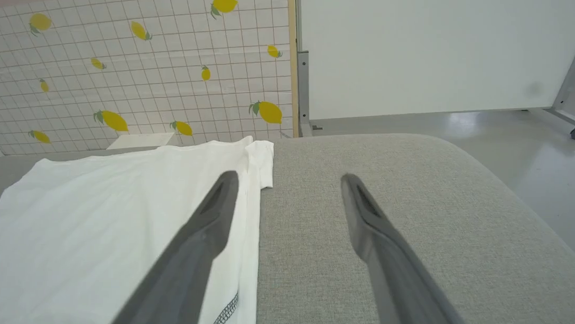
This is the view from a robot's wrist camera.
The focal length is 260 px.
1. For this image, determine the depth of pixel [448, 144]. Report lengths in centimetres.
45.9 centimetres
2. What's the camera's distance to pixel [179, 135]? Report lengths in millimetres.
1012 millimetres
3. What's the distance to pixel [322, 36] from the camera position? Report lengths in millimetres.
964 millimetres
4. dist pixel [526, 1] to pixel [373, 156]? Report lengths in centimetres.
105.7 centimetres
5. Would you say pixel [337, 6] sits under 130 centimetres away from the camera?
yep
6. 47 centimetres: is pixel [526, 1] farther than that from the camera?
yep
